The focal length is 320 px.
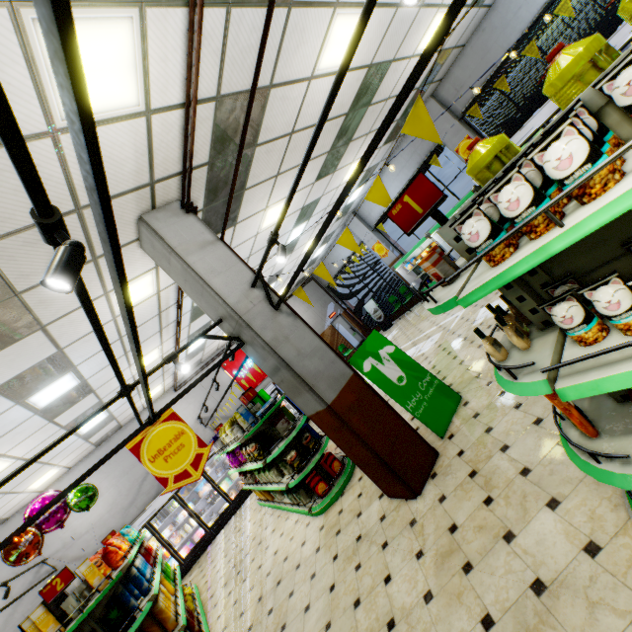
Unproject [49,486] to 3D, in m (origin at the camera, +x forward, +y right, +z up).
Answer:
(10.10, -8.51, -5.45)

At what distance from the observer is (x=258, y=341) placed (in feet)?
13.2

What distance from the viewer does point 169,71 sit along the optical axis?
2.98 meters

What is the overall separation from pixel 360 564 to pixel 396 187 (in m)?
11.9

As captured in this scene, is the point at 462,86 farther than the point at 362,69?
Yes

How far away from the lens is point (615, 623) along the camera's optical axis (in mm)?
1729

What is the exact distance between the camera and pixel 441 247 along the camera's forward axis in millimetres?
12281

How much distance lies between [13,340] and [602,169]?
572 centimetres

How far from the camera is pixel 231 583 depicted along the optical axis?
6.39 m

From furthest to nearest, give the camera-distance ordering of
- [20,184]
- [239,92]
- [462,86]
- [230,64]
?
[462,86] → [239,92] → [230,64] → [20,184]

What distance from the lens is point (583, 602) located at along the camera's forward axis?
1901 mm

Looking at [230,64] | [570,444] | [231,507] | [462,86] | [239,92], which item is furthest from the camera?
[231,507]

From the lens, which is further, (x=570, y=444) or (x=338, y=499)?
(x=338, y=499)

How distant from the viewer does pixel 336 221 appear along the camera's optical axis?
1290 centimetres

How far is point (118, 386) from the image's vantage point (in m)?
8.12

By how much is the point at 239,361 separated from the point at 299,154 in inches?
396

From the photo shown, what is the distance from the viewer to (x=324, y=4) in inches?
150

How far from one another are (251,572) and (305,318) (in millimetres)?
11640

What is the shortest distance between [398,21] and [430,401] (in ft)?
20.5

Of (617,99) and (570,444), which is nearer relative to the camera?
(617,99)

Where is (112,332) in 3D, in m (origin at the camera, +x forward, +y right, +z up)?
(5.82, -3.75, -0.30)

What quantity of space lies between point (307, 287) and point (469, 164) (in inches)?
622

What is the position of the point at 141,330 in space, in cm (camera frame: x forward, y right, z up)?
(670, -370, -30)
